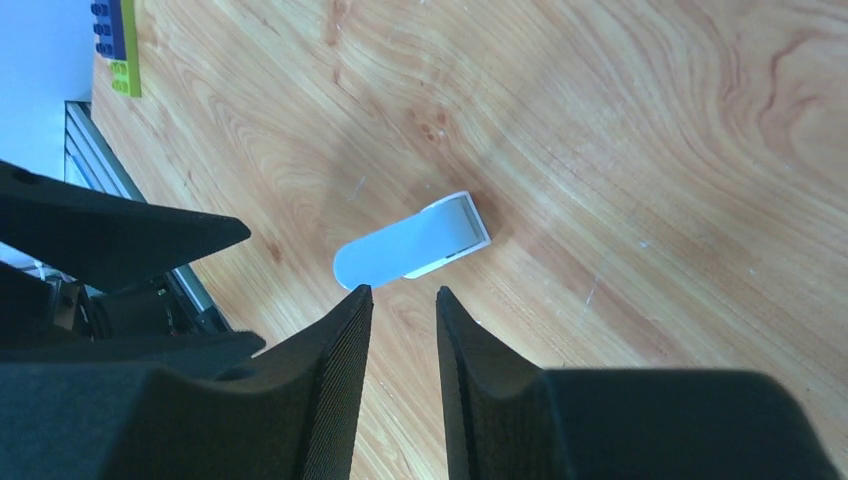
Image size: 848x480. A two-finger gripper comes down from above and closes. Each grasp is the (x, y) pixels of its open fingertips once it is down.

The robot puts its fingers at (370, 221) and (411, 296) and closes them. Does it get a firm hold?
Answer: Yes

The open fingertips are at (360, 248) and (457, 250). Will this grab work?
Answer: No

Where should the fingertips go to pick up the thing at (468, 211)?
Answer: [[399, 198], [439, 286]]

